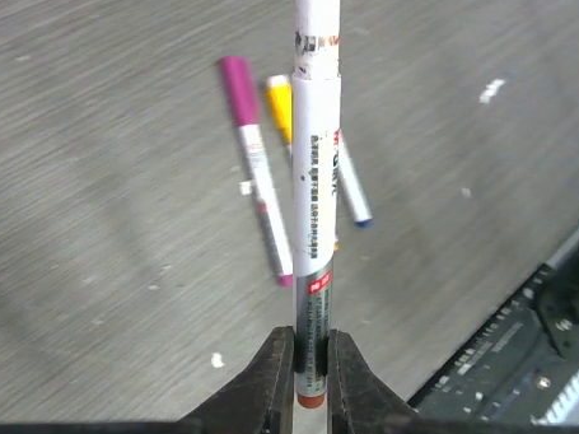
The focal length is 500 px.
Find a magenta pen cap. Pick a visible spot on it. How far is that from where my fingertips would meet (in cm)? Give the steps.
Where the fingertips would meet: at (306, 339), depth ≈ 14.9 cm
Magenta pen cap: at (234, 69), depth ≈ 29.0 cm
Forward = object depth - fingertip depth = 29.0 - 14.9 = 14.1 cm
Right of the fingertips ≈ -4.4 cm
Down from the fingertips ≈ -14.2 cm
Straight-line distance = sqrt(forward^2 + right^2 + down^2) = sqrt(14.1^2 + (-4.4)^2 + (-14.2)^2) = 20.5 cm
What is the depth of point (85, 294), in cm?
26.1
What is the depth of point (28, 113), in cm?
24.8
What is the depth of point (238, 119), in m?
0.30
